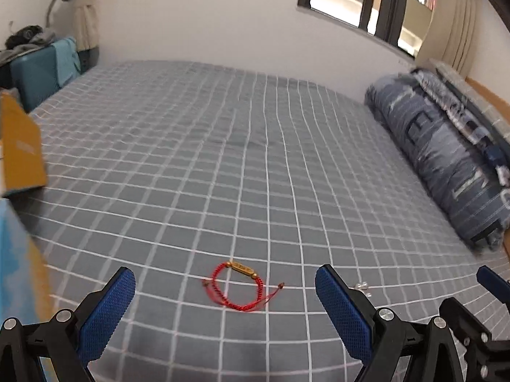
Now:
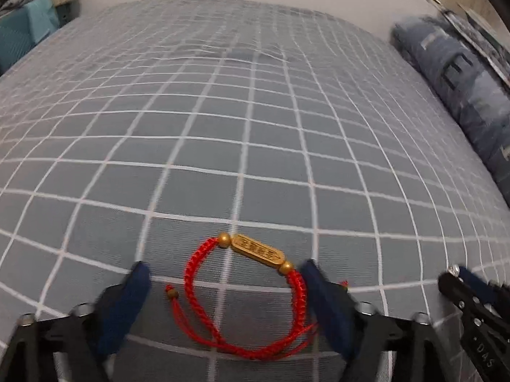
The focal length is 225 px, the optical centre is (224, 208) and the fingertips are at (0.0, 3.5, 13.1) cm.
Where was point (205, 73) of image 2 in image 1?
[212, 161]
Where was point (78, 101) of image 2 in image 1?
[130, 173]
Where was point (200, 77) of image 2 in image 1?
[209, 165]
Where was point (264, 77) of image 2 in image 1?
[251, 165]
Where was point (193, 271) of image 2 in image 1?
[215, 275]
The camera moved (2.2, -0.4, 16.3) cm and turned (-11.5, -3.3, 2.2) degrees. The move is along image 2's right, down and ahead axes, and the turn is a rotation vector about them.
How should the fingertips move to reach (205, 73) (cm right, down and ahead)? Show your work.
Same point in image 1: (212, 161)
Lens distortion: too large to triangulate
Depth by eye: about 25.3 cm
Right of the camera: about -2.4 cm
Down from the camera: about -17.6 cm
Offset = (right, down, depth) - fingertips = (-2.4, -17.6, 25.3) - (0.0, 3.5, 13.1) = (-2.4, -21.1, 12.2) cm
Would the fingertips close on that exact spot? no
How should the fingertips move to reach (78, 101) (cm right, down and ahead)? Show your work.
Same point in image 1: (130, 173)
Lens distortion: too large to triangulate
Depth by eye: about 20.6 cm
Right of the camera: about -17.8 cm
Down from the camera: about -13.1 cm
Offset = (right, down, depth) - fingertips = (-17.8, -13.1, 20.6) - (0.0, 3.5, 13.1) = (-17.8, -16.6, 7.5) cm
Would the fingertips close on that exact spot? no
